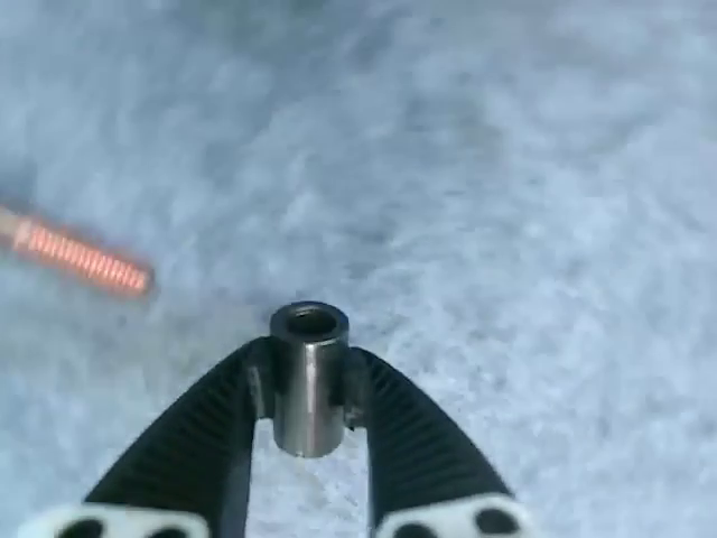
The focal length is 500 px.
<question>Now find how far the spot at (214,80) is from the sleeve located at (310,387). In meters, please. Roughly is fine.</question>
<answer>0.07 m</answer>
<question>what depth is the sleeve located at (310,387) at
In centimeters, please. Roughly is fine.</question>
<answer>11 cm</answer>
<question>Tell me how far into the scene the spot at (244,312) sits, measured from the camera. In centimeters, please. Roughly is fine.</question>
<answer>14 cm</answer>
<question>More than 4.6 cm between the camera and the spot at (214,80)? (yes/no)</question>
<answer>Yes</answer>
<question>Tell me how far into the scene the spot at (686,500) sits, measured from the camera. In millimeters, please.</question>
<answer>159 mm</answer>
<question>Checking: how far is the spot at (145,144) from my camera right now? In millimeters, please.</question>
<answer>117 mm</answer>
